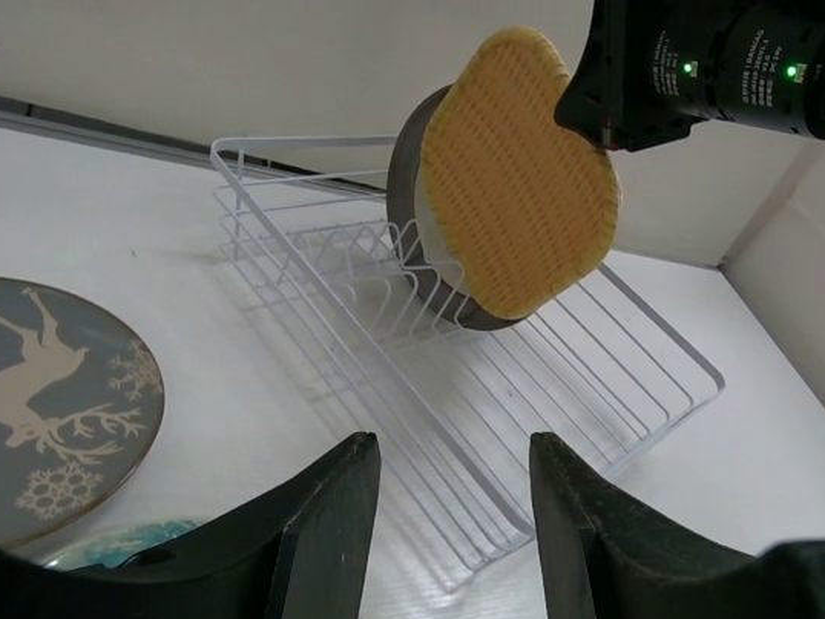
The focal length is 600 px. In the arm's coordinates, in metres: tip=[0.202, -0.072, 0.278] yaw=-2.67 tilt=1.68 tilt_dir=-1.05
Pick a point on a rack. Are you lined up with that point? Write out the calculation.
Rack: at (486, 399)
Spot straight below the gripper: below the image
Gap right in the image: about 0.135 m
Gap up in the image: about 0.305 m
Image right, in the arm's axes = (cos(yaw), sin(yaw)) = (cos(-2.67), sin(-2.67)) = (-0.891, -0.454)
Image up, in the arm's axes = (-sin(yaw), cos(yaw)) = (0.454, -0.891)
Move = gap right * image right + gap up * image up = 0.135 * (-0.891, -0.454) + 0.305 * (0.454, -0.891) = (0.018, -0.333) m
Goal = tip + move = (0.202, -0.072) + (0.018, -0.333) = (0.220, -0.405) m
Distance to move = sqrt(0.018^2 + (-0.333)^2) = 0.333 m
Lined up (within 0.02 m)? 0.333 >= 0.02, so no
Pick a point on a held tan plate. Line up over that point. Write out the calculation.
Held tan plate: at (517, 176)
Spot straight below the gripper: below the image
Gap right in the image: about 0.079 m
Gap up in the image: about 0.363 m
Image right, in the arm's axes = (cos(yaw), sin(yaw)) = (cos(-2.67), sin(-2.67)) = (-0.891, -0.454)
Image up, in the arm's axes = (-sin(yaw), cos(yaw)) = (0.454, -0.891)
Move = gap right * image right + gap up * image up = 0.079 * (-0.891, -0.454) + 0.363 * (0.454, -0.891) = (0.094, -0.359) m
Goal = tip + move = (0.202, -0.072) + (0.094, -0.359) = (0.296, -0.431) m
Distance to move = sqrt(0.094^2 + (-0.359)^2) = 0.371 m
Already lined up (within 0.02 m)? 0.371 >= 0.02, so no
